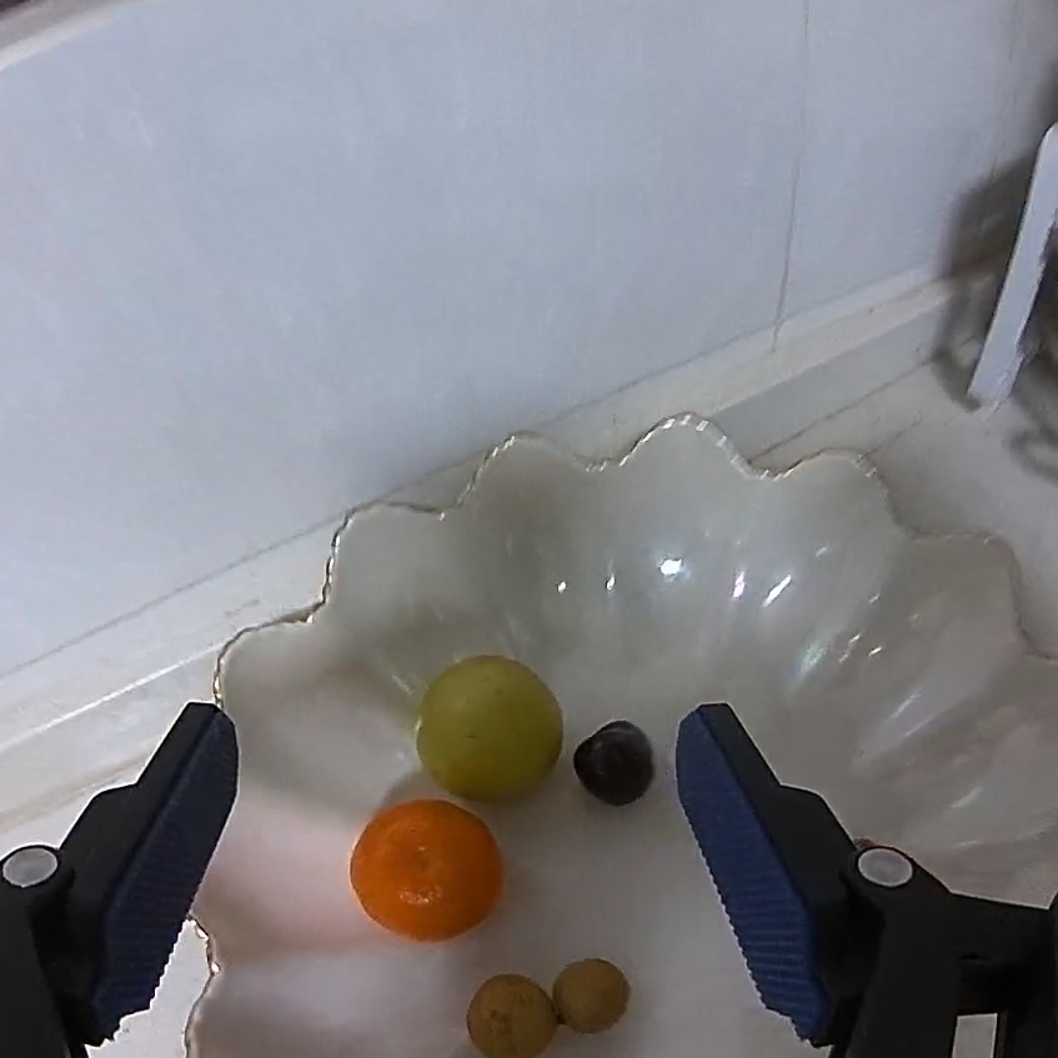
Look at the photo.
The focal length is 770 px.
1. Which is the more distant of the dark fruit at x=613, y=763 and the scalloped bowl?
The scalloped bowl.
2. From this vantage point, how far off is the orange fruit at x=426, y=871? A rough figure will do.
About 8 inches.
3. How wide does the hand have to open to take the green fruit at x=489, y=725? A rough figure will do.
About 2 inches.
